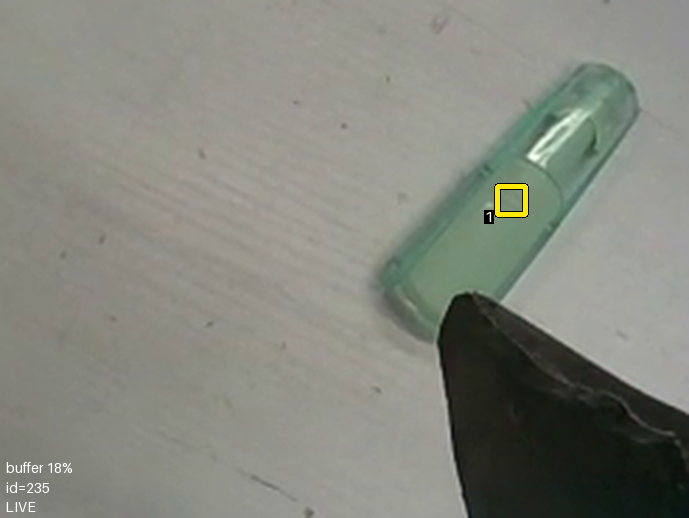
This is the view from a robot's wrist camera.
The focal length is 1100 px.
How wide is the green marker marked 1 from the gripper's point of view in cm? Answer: 2.4
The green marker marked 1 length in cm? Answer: 8.6
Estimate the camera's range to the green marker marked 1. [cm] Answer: 27.4
